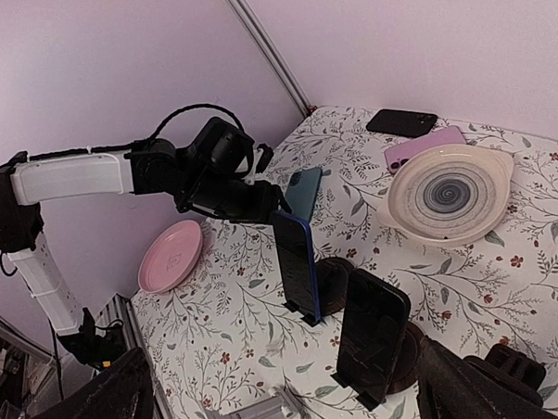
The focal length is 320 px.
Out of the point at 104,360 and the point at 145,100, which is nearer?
the point at 104,360

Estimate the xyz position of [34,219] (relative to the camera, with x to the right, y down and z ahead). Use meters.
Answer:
(-0.368, 0.016, 0.377)

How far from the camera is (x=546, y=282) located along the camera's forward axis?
0.861ft

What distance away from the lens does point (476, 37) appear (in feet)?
1.15

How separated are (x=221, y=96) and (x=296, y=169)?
27.4 centimetres

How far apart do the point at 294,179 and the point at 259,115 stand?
0.27 meters

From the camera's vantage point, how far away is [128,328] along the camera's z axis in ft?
2.04

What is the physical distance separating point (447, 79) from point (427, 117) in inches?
3.94

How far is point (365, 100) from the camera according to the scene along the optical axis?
675 mm

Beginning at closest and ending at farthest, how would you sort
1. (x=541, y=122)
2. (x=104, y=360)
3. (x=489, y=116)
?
1. (x=541, y=122)
2. (x=489, y=116)
3. (x=104, y=360)

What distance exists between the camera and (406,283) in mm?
374

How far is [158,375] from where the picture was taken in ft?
1.58

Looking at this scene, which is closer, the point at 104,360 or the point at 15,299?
the point at 104,360

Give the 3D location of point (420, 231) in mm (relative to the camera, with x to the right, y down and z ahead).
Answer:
(193, 30, 402)

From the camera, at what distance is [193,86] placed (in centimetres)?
70.2

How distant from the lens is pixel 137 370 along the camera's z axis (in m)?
0.09

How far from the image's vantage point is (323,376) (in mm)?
349

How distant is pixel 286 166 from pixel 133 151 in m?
0.39

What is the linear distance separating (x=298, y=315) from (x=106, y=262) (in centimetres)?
54.6

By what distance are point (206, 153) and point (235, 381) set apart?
0.32 m

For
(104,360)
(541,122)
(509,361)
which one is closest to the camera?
(509,361)

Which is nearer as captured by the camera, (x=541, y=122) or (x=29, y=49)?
(x=541, y=122)

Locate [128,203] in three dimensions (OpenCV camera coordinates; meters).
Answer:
(-0.364, -0.014, 0.705)
